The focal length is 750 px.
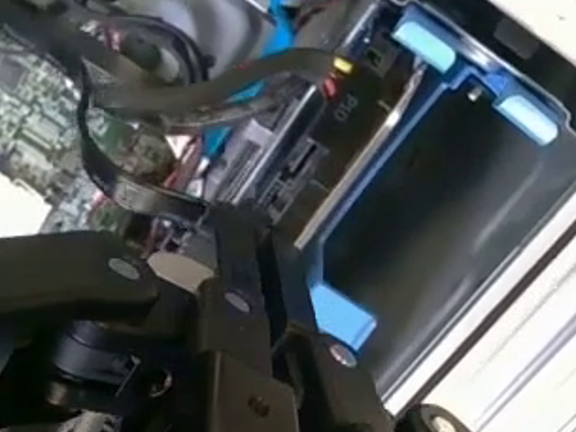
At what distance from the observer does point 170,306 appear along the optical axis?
0.380 ft

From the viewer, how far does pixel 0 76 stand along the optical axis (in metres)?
0.34

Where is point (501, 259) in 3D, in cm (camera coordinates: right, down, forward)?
(5.8, 1.2, 21.0)

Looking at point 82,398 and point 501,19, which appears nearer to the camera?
point 82,398

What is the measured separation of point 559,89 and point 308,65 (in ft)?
0.21

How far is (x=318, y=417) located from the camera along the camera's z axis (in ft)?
0.37

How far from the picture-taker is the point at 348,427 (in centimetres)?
10.5

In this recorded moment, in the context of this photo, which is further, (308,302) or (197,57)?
(197,57)

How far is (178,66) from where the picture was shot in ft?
1.11

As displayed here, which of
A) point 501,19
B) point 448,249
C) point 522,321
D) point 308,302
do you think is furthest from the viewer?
point 522,321

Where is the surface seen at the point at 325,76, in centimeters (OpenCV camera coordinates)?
(0.9, -3.5, 19.7)

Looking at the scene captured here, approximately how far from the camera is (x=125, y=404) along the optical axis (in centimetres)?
10.7

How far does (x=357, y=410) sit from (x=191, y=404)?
3.1 centimetres

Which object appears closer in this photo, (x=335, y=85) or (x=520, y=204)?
(x=335, y=85)

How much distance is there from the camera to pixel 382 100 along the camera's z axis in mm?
206

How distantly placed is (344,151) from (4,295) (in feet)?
0.44

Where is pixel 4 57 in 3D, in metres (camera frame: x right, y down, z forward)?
(-0.129, -0.072, 0.337)

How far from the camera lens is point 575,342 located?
0.37 m

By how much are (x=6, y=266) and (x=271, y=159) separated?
0.13m

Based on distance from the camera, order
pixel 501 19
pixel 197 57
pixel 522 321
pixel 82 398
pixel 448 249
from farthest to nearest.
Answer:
pixel 522 321, pixel 197 57, pixel 448 249, pixel 501 19, pixel 82 398

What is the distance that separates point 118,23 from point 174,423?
0.26 metres

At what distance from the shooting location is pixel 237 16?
13.42 inches
